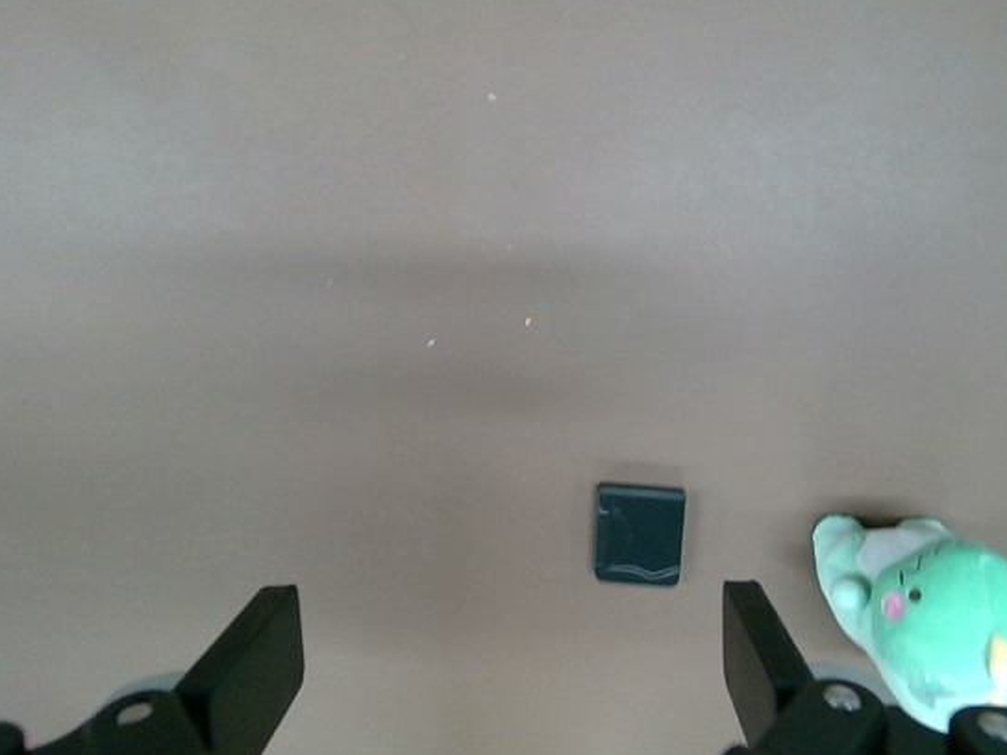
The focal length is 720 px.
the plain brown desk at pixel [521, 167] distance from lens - 56.6 centimetres
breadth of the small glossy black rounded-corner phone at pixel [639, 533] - 7.5 centimetres
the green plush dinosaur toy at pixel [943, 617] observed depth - 42.2 centimetres
